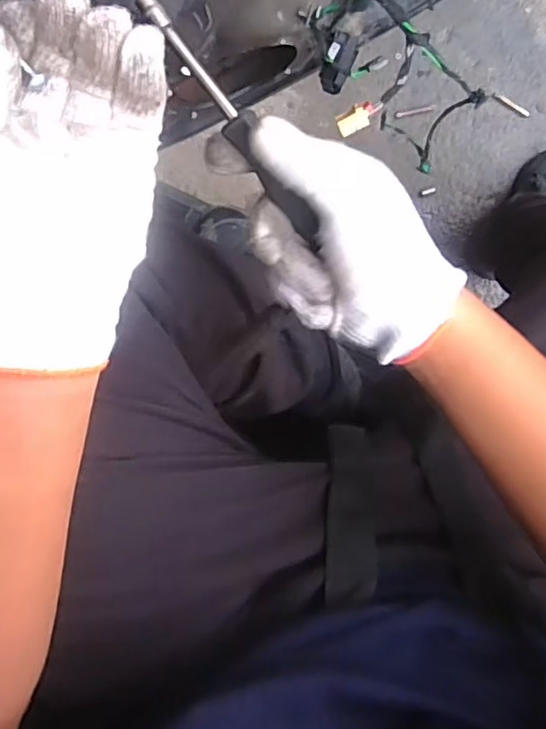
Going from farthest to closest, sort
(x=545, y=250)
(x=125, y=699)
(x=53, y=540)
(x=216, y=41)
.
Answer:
(x=545, y=250), (x=216, y=41), (x=125, y=699), (x=53, y=540)

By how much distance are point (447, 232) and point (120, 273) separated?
92.9 cm

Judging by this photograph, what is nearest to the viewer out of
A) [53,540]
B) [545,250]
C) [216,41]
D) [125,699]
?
[53,540]

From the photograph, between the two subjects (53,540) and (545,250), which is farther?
(545,250)

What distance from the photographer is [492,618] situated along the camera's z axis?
43.5cm

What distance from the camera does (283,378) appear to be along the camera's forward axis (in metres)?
0.57

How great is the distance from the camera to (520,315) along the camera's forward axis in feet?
1.91

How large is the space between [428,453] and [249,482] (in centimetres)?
14.8

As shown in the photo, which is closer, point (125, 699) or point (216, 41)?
point (125, 699)

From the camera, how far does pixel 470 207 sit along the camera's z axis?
110.1 cm

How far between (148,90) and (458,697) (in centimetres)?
35.2

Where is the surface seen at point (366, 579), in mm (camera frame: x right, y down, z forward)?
(61, 129, 423)

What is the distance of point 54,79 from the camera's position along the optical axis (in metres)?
0.28

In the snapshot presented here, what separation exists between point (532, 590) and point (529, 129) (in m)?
0.87

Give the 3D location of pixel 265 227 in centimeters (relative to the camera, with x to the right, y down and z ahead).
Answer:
(-0.3, -7.5, 33.2)

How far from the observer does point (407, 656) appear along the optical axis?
1.260 feet

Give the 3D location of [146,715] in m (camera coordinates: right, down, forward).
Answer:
(-0.066, 0.188, 0.411)

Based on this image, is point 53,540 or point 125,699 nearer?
point 53,540

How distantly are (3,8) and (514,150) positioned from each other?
101.5cm

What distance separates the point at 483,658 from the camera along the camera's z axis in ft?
1.32

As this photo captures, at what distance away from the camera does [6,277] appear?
0.829 ft

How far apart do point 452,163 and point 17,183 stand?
0.98 m

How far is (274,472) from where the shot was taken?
1.487ft
